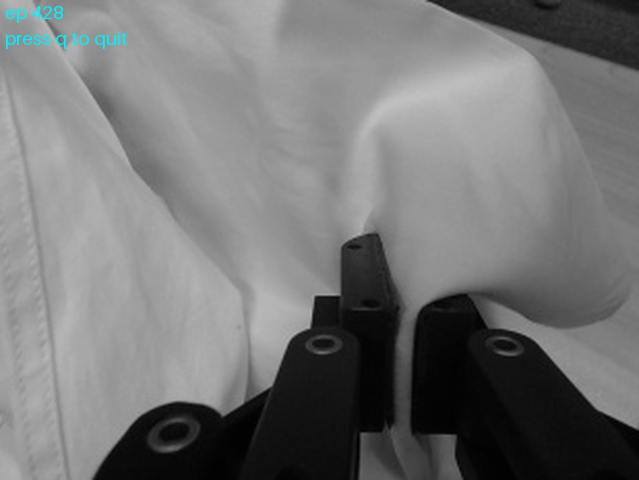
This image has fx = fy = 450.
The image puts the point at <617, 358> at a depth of 19 centimetres.
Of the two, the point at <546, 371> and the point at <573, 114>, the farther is the point at <573, 114>.
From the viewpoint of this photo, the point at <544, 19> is 118 centimetres away.
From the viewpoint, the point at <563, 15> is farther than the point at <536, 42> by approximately 90 centimetres.
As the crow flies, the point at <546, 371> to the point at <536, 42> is 29 centimetres.
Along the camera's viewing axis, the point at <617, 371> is 19 centimetres out.
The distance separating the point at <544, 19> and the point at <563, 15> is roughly 5 centimetres.
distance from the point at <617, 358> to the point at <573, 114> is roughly 14 centimetres
